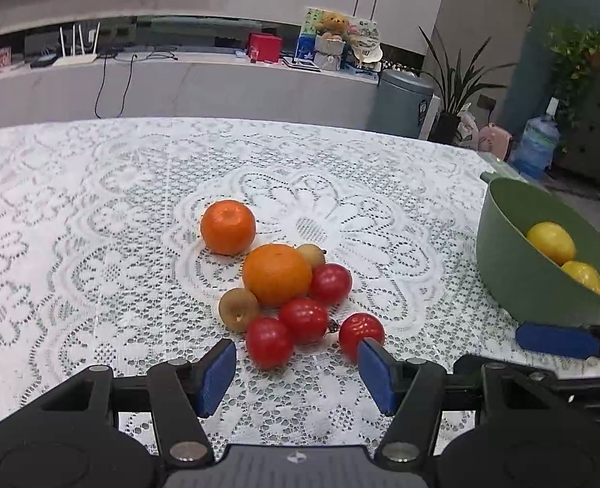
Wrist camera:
the point at <427, 408> camera distance: 8 cm
nearer item, the point at <159, 359> vs the point at <573, 82>: the point at <159, 359>
camera proximity the point at <275, 437> vs the point at <320, 379>: the point at <275, 437>
viewer distance to the point at <128, 220>: 30 cm
estimated depth of the point at <526, 89>: 205 cm
